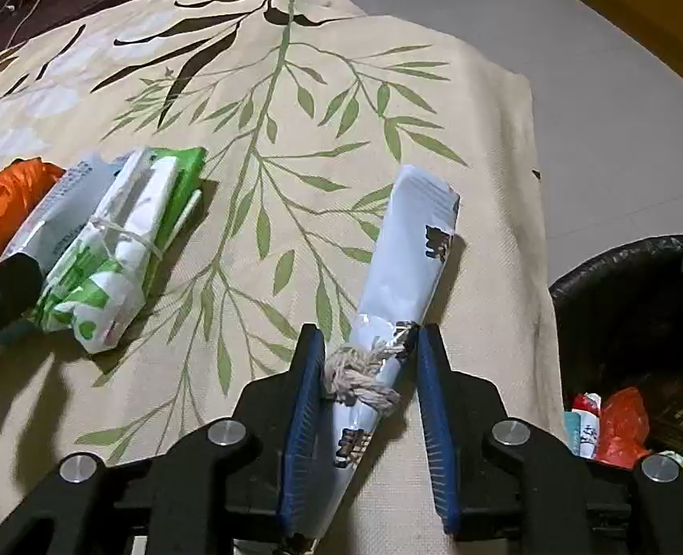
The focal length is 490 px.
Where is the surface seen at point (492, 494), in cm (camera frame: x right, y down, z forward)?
(2.3, 3.5, 7.0)

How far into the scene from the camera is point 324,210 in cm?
17.0

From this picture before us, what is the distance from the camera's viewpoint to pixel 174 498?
6.6 cm

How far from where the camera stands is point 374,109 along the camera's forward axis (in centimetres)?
19.9

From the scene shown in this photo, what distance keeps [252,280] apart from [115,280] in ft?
0.149

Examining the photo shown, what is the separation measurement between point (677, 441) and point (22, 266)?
0.367 m

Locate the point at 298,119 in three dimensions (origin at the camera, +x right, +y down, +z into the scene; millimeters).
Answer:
(-20, -69, 208)

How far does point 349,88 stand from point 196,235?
98mm

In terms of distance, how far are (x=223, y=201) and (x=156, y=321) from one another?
0.055 meters

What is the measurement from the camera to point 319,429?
110 millimetres

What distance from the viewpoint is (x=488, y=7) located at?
1.428m

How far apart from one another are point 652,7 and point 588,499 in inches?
59.01

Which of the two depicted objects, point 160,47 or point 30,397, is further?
point 160,47

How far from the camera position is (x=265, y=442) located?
0.082m

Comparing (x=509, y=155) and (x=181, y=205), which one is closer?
(x=181, y=205)

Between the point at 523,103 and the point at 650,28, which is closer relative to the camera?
the point at 523,103

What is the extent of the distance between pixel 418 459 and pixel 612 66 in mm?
1401

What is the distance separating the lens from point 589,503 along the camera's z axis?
6.8 centimetres

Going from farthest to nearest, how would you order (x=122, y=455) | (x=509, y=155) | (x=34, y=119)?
(x=34, y=119), (x=509, y=155), (x=122, y=455)

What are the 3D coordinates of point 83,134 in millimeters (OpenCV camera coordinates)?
(-147, -76, 242)

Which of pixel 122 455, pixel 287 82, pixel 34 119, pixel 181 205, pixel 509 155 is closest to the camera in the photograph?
pixel 122 455

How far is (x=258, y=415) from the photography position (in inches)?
3.53

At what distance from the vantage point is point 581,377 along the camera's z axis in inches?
11.91
